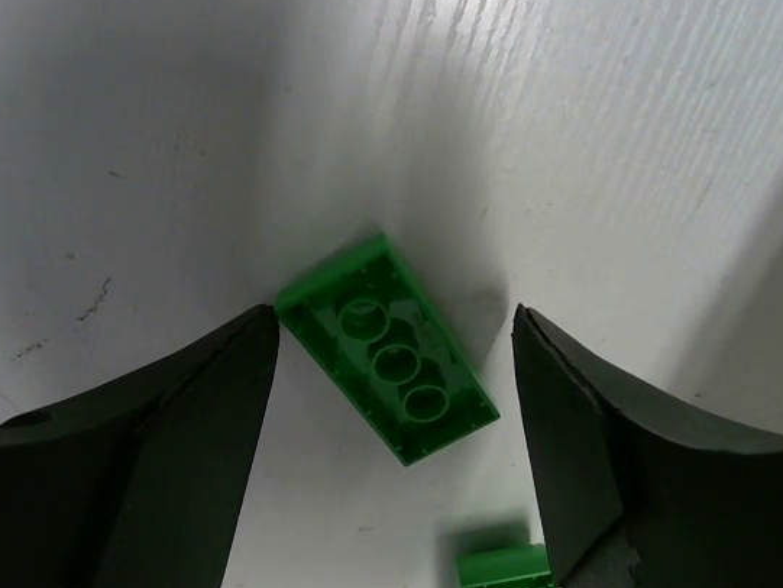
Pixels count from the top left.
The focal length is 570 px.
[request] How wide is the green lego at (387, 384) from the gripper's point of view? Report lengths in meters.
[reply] That'd be about 0.033 m.
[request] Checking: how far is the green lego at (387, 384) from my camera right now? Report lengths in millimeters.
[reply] It's about 153 mm away.
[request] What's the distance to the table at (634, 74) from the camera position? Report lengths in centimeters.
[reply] Roughly 13.3 cm.
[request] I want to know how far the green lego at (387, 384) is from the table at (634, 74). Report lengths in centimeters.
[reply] 10.0 cm
